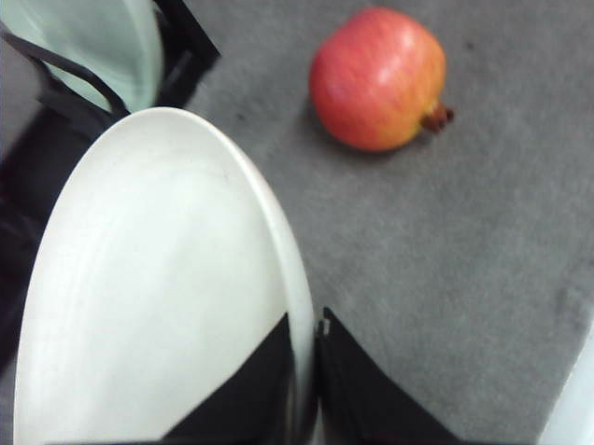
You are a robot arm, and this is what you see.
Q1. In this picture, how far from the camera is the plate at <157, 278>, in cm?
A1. about 19.9 cm

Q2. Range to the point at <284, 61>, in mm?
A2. about 364 mm

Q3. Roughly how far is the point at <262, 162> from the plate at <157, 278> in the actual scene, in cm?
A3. about 16.1 cm

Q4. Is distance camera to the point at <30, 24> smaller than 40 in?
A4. yes

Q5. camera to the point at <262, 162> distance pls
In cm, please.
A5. about 33.8 cm

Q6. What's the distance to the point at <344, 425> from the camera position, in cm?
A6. about 7.7 cm

